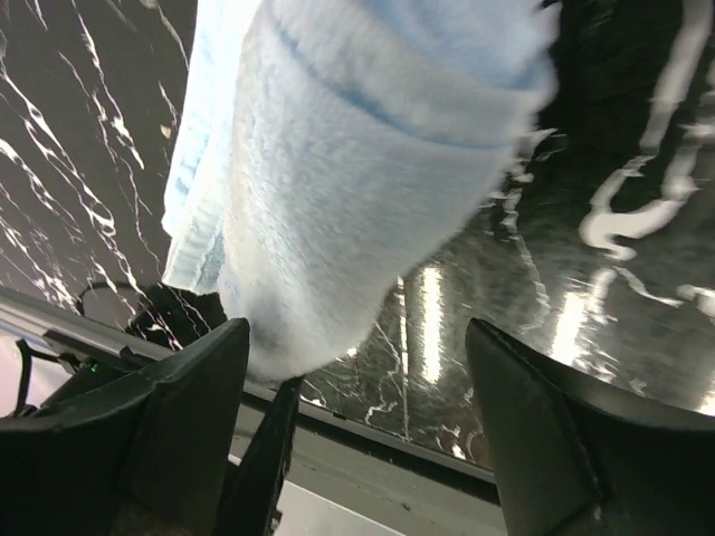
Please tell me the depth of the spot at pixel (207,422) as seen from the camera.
11.0 cm

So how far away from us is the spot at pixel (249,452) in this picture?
16.6 cm

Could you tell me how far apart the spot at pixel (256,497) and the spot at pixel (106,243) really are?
21.8 cm

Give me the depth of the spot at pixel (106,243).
29.5 cm

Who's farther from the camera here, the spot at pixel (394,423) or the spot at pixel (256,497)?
the spot at pixel (394,423)

